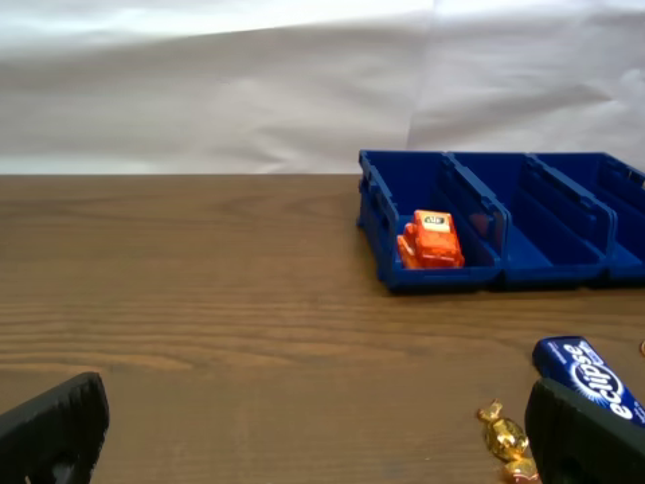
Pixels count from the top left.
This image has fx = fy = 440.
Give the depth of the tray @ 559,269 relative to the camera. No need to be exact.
approximately 40 centimeters
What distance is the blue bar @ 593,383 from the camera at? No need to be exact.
approximately 29 centimeters
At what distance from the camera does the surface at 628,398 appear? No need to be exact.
approximately 28 centimeters
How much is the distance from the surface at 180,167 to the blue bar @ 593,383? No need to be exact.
approximately 52 centimeters
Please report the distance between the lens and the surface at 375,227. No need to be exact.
approximately 44 centimeters
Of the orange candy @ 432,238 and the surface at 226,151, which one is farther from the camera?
the surface at 226,151
